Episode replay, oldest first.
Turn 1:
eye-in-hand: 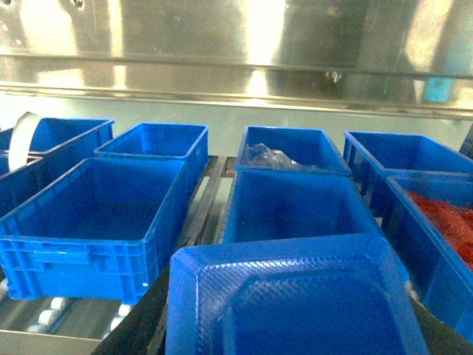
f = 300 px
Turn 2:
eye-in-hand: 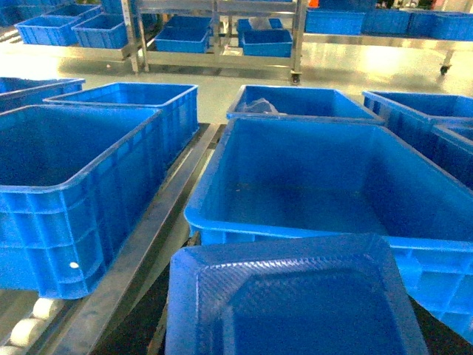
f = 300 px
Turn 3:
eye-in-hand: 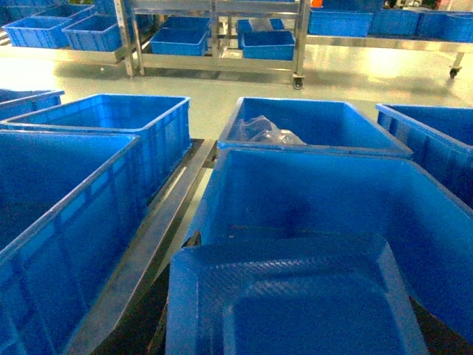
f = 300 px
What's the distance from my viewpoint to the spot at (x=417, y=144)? 27.5in
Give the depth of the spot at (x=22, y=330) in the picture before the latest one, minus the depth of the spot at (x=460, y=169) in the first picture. -26.6in
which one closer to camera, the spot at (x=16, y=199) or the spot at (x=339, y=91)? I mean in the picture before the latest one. The spot at (x=16, y=199)
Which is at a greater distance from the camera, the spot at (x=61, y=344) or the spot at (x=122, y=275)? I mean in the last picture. The spot at (x=122, y=275)
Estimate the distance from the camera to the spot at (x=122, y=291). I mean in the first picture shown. 23.3in
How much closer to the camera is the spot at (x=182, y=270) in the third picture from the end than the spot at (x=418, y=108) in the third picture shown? 33.2in
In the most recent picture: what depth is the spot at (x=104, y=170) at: 16.6in
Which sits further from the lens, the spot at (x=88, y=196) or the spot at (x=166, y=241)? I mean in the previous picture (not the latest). The spot at (x=166, y=241)
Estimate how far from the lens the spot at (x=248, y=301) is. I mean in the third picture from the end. 2.6in
